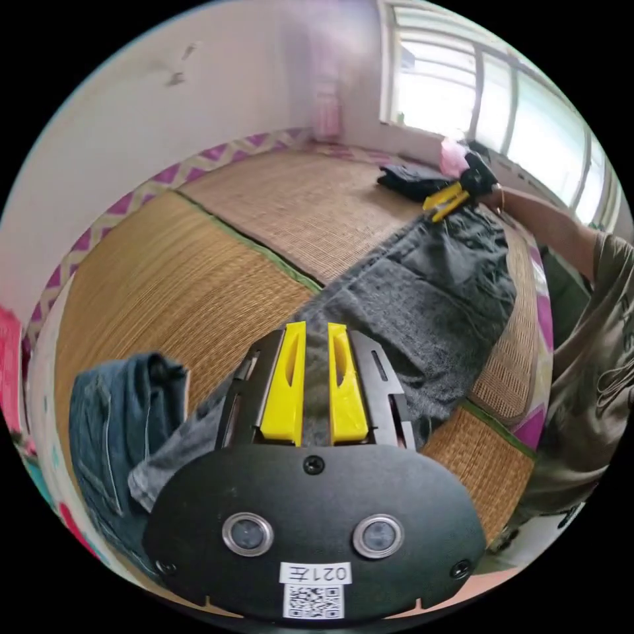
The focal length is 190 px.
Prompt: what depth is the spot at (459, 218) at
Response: Roughly 62.0 centimetres.

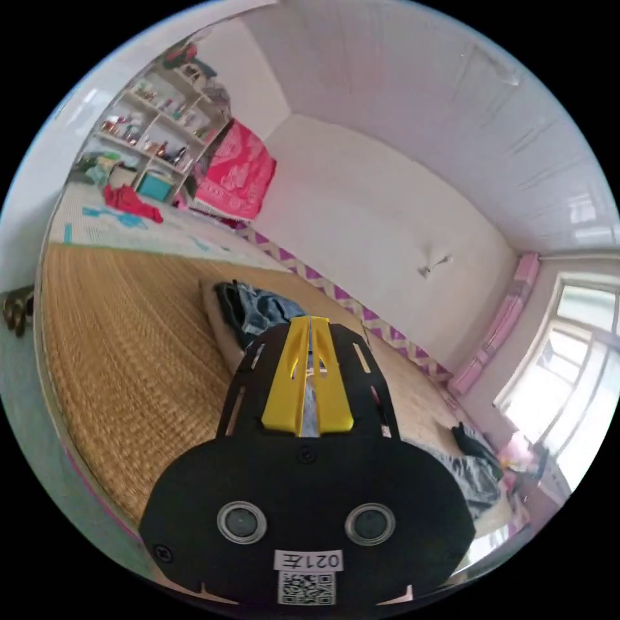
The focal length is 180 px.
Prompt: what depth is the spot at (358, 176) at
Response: Roughly 214.9 centimetres.

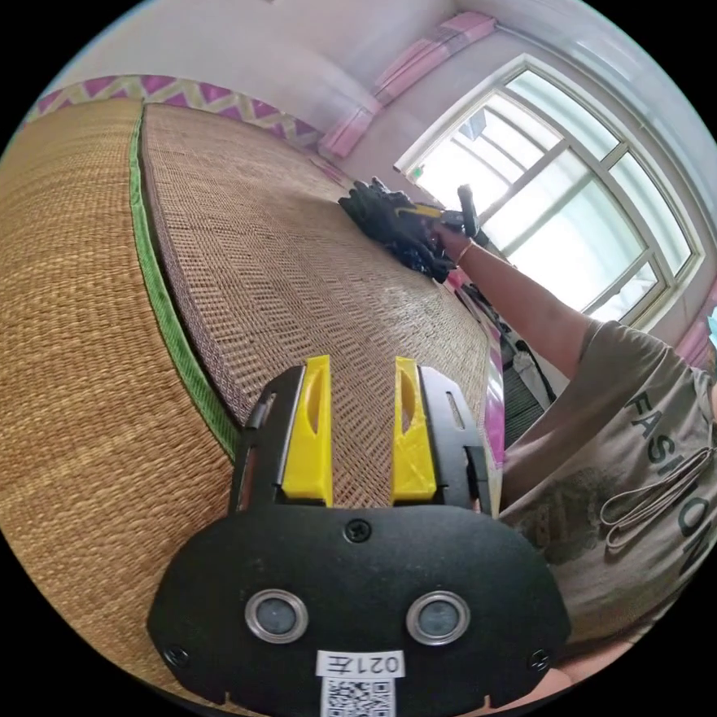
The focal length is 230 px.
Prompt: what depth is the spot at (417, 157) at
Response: Roughly 164.9 centimetres.

